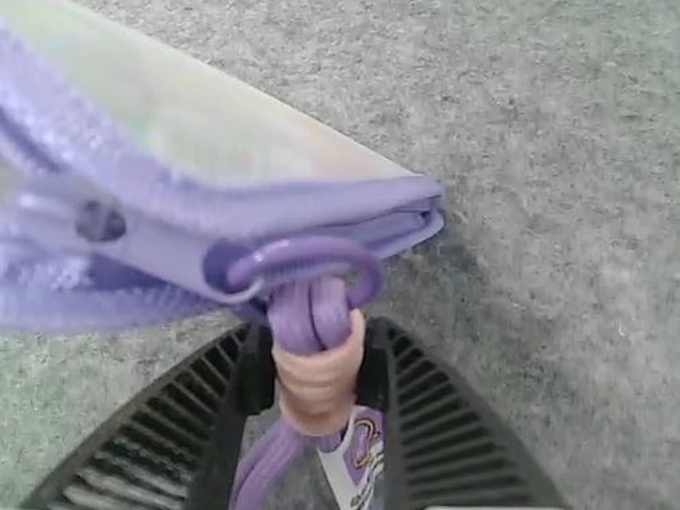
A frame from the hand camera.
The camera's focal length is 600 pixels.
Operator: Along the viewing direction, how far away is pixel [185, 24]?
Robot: about 13.6 inches
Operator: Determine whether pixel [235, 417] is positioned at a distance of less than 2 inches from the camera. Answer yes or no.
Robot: no
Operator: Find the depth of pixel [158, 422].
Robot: about 3.7 inches
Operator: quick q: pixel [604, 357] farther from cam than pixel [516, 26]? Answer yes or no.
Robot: no
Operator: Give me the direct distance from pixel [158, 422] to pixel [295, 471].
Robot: about 4.7 inches
